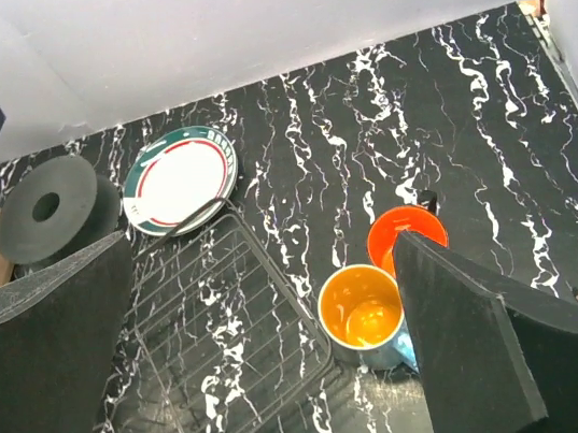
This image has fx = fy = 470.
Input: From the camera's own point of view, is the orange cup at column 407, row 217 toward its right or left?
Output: right
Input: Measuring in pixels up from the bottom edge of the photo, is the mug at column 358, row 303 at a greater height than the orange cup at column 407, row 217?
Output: no
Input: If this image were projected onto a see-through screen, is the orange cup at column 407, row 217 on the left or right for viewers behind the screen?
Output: left
